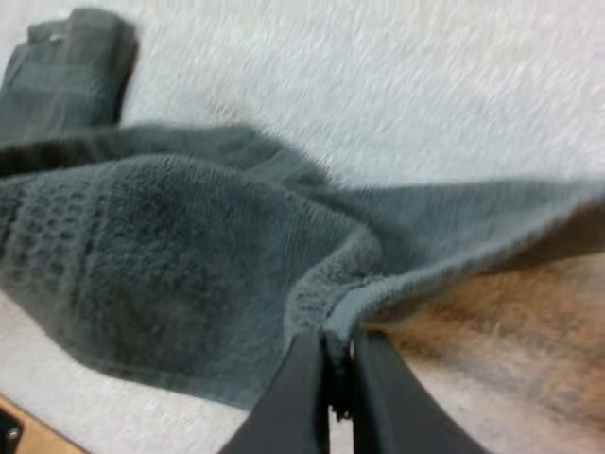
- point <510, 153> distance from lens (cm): 33.5
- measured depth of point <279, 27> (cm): 43.0
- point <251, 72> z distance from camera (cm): 43.4
